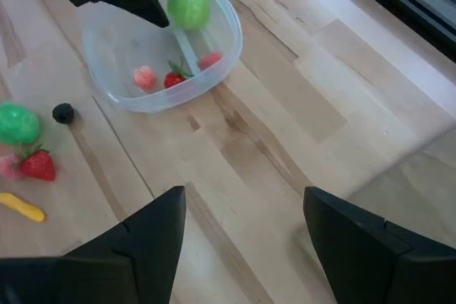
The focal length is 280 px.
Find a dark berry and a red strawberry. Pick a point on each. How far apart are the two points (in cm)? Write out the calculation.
Dark berry: at (62, 111), depth ≈ 32.5 cm
Red strawberry: at (36, 167), depth ≈ 29.7 cm
Offset across the image ≈ 6.7 cm
Depth offset = 32.5 − 29.7 = 2.8 cm
Straight-line distance = √(offset across the image² + depth offset²) = √(6.7² + 2.8²) = 7.3 cm
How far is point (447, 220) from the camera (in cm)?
25.5
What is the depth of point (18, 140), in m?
0.308
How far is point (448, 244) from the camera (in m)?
0.248
